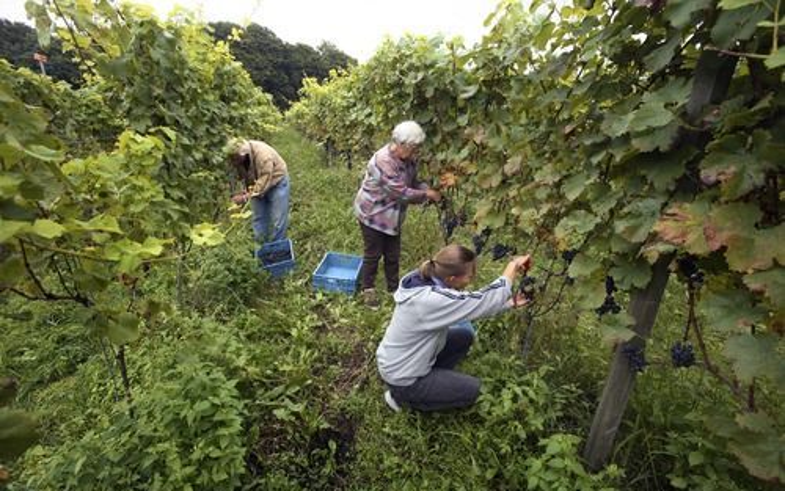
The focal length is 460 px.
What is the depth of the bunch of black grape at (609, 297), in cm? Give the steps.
Opposite edges: (608, 275), (608, 313)
True size ≈ 16.2 cm
Size in pixels = 313 - 275 = 38 px
Depth = focal length * true size / size in pixels = 460 * 16.2 / 38 = 196.1 cm
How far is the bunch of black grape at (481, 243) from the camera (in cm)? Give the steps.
Opposite edges: (489, 228), (476, 254)
True size ≈ 20.4 cm
Size in pixels = sqrt((489 - 476)^2 + (254 - 228)^2) = 29 px
Depth = focal length * true size / size in pixels = 460 * 20.4 / 29 = 323.6 cm
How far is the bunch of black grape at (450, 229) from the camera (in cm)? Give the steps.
Opposite edges: (459, 217), (444, 240)
True size ≈ 23.2 cm
Size in pixels = sqrt((459 - 444)^2 + (240 - 217)^2) = 27 px
Depth = focal length * true size / size in pixels = 460 * 23.2 / 27 = 395.3 cm
